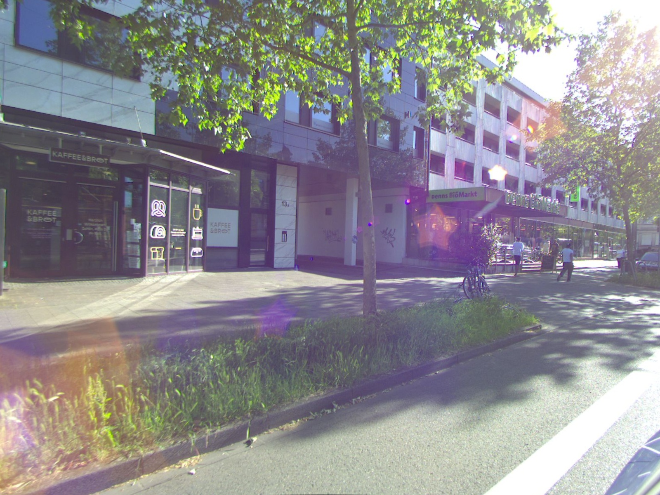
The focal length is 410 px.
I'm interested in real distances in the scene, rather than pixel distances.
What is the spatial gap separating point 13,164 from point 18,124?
128 centimetres

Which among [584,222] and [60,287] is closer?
[60,287]

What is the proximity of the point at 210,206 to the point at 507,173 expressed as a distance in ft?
99.1

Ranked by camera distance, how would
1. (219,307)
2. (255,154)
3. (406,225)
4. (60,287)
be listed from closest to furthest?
(219,307), (60,287), (255,154), (406,225)

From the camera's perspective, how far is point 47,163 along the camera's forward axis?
10513 millimetres

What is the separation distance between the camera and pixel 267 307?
27.0 ft

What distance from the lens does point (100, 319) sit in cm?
667

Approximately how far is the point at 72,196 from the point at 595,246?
4824 cm

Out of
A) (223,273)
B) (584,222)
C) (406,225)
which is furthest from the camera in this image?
(584,222)

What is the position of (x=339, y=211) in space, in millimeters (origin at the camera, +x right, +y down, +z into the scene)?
(633, -2248, 26655)

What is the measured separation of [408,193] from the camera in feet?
75.6

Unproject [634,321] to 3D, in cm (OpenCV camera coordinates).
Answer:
(633, 147, 859)

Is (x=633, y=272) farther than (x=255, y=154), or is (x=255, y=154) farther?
(x=633, y=272)

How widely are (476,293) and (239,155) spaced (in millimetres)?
10551

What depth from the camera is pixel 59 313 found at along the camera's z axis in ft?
22.8

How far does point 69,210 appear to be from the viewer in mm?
10787

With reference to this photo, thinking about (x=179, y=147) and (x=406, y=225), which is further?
(x=406, y=225)

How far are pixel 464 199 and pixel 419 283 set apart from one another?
920 centimetres

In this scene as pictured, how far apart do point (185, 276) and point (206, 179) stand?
507 centimetres

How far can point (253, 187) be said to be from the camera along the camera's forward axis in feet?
127

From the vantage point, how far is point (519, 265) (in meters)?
22.0

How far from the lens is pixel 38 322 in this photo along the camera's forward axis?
6.31m

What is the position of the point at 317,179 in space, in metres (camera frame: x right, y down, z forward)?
(-0.91, -4.54, 28.37)
